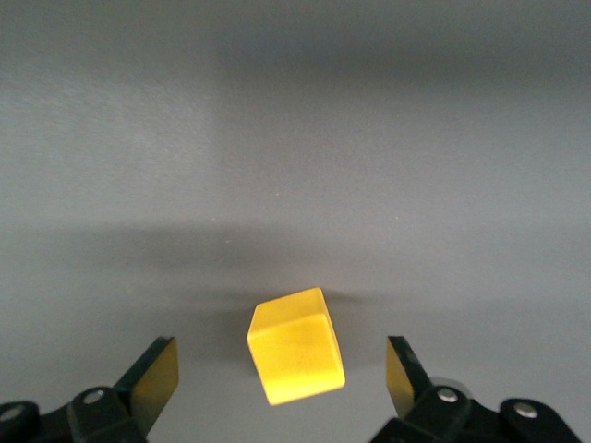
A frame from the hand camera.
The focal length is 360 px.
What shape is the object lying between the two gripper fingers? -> It is roughly a cube with slightly rounded edges.
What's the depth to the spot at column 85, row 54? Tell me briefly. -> 9.3 inches.
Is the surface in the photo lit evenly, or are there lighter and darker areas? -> The lighting is uneven, with soft shadows and lighter patches across the surface.
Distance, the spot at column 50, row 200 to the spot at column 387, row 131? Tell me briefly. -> Somewhere around 9.4 inches.
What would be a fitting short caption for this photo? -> Yellow block near a robot gripper
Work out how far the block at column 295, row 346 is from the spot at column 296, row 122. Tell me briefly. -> About 5.7 inches, straight-line.
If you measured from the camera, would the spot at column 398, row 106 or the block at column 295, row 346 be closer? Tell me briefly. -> The block at column 295, row 346 is nearer.
